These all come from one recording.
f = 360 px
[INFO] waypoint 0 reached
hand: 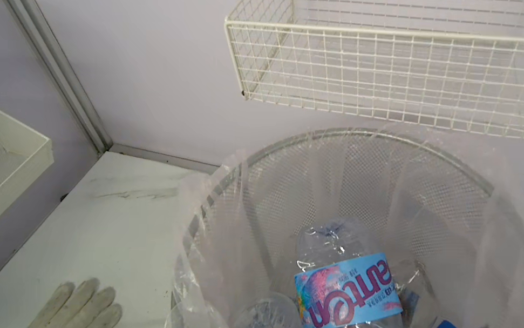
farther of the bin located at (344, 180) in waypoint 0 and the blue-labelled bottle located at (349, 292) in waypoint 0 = the bin
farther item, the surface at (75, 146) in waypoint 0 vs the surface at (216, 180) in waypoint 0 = the surface at (75, 146) in waypoint 0
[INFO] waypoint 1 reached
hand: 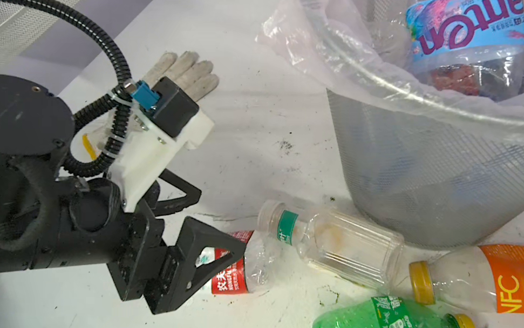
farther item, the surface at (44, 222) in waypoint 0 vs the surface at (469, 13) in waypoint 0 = the surface at (44, 222) in waypoint 0
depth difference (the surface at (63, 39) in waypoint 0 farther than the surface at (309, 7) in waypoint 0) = 0.248m
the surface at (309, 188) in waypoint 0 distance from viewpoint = 0.378m
